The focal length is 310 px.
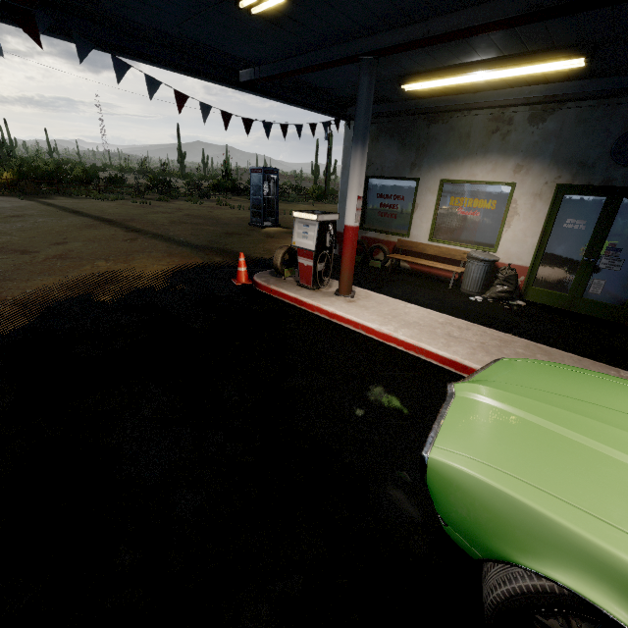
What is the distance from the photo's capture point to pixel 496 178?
7227 millimetres

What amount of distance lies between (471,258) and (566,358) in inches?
137

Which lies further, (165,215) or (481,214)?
(165,215)

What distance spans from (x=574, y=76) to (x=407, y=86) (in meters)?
2.89

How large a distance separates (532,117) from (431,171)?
7.34 feet

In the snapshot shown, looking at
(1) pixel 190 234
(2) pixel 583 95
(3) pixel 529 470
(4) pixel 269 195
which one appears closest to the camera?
(3) pixel 529 470

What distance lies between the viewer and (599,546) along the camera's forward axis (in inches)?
52.5

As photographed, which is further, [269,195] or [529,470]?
[269,195]

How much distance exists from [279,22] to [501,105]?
16.5ft

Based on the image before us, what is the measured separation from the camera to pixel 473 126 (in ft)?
23.9

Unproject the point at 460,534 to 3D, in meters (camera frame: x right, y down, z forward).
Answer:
(0.84, 1.26, 1.79)

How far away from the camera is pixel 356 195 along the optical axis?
559 cm

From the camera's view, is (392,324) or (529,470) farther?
(392,324)

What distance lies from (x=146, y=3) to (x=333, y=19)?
96.6 inches

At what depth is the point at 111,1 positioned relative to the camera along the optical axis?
4129 millimetres

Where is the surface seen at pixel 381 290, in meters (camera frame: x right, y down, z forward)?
(1.59, -0.55, 7.43)

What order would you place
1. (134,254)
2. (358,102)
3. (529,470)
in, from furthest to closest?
1. (134,254)
2. (358,102)
3. (529,470)

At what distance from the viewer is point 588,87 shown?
5.75 meters

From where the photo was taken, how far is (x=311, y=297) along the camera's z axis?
6.12 meters

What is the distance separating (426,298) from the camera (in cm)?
710

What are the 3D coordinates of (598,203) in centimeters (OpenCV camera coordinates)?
(566, -220, 625)

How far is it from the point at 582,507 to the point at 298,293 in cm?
522

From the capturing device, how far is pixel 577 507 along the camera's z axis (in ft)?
4.85
